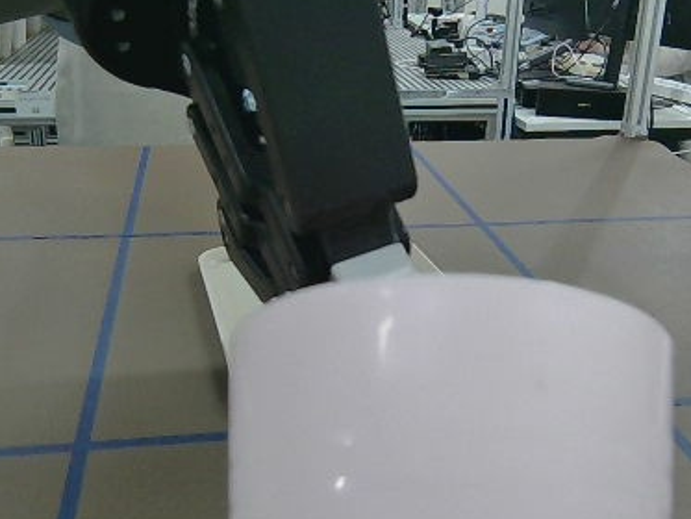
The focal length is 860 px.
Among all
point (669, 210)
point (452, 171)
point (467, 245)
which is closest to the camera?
point (467, 245)

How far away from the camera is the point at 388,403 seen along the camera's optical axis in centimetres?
12.7

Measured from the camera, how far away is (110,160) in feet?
3.986

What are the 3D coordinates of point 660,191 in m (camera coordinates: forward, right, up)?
(1.126, 0.419, 0.090)

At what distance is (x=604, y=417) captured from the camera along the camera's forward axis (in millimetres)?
130

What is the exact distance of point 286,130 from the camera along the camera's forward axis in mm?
204

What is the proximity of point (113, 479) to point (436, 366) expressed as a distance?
17.63 inches

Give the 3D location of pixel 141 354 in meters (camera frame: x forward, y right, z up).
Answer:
(0.678, -0.160, -0.075)

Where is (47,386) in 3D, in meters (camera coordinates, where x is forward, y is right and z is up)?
(0.630, -0.217, -0.092)

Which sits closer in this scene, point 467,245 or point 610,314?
point 610,314

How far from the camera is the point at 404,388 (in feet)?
0.415

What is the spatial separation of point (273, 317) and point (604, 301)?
2.11 inches

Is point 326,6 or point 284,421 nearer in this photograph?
point 284,421

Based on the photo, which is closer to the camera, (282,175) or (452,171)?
(282,175)

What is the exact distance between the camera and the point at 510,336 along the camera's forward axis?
12.7 cm

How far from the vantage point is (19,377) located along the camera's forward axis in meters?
0.644

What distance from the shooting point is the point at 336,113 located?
0.206 meters

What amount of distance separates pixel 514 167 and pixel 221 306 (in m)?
0.609

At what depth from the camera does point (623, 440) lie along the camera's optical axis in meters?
0.132

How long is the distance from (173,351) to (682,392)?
1.297 feet

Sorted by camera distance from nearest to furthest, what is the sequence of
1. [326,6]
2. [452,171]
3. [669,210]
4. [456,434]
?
[456,434]
[326,6]
[669,210]
[452,171]

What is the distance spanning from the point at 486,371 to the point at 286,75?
102 mm

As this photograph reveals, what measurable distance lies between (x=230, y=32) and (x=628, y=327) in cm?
12.4
